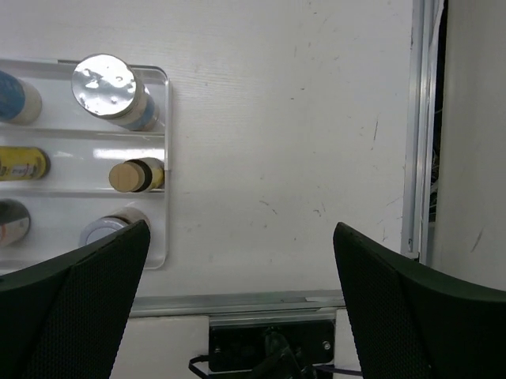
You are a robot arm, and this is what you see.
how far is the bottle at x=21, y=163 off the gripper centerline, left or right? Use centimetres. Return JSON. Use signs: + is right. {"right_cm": -26.2}
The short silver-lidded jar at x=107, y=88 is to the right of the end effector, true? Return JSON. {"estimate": false}
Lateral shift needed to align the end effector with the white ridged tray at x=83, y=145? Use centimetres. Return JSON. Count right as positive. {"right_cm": -22.8}
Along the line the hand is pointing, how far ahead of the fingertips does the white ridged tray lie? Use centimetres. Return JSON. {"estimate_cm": 23.5}
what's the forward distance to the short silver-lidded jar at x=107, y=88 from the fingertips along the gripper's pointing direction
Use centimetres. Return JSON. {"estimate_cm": 17.3}
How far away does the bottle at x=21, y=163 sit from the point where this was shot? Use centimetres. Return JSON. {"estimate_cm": 35.3}
